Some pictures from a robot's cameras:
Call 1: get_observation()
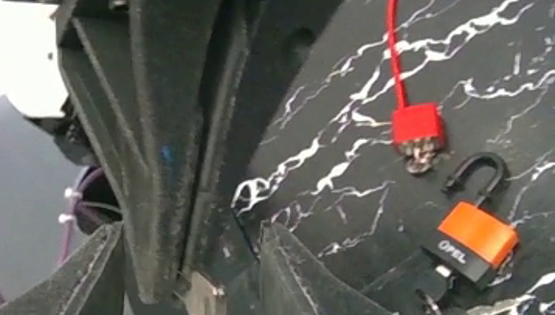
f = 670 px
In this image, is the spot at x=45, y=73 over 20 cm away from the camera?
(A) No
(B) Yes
(B)
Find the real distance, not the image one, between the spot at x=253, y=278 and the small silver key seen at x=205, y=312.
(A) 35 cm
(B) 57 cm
(A)
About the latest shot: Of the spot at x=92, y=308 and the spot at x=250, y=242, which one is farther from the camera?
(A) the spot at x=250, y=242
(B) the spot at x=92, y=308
(A)
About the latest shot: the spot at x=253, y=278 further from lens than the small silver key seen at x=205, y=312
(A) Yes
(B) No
(A)
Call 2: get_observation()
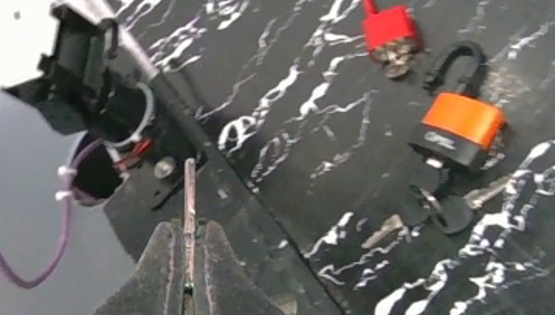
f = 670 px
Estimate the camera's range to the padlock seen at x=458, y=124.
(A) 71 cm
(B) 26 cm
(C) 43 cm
(C)
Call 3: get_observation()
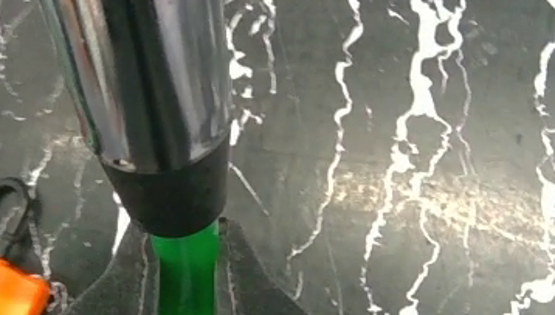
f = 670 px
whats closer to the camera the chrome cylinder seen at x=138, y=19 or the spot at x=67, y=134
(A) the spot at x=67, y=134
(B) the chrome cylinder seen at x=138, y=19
(B)
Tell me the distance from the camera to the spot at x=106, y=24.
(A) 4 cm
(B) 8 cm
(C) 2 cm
(B)
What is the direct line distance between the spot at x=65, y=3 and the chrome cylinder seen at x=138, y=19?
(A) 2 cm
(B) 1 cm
(B)
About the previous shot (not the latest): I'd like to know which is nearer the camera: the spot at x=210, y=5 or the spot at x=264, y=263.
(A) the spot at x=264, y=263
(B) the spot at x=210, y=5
(A)
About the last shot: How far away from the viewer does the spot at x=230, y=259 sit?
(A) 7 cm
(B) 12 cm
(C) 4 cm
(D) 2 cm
(B)
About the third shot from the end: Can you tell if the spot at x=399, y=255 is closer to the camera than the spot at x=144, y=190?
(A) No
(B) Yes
(A)
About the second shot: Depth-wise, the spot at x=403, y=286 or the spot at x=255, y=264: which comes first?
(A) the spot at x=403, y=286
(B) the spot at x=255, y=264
(A)
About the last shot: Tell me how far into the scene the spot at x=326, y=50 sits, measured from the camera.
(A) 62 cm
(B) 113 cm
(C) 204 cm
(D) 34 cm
(D)
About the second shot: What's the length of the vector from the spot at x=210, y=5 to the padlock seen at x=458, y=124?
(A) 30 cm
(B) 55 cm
(A)
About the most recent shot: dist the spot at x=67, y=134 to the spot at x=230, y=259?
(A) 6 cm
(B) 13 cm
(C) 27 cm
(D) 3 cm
(C)
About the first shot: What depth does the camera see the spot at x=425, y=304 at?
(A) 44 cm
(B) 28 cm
(A)
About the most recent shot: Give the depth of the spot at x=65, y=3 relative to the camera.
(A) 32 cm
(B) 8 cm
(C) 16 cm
(B)
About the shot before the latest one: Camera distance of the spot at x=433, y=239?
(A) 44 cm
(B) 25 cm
(A)
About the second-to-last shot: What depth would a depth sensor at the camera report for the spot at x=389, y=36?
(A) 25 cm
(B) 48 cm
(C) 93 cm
(B)
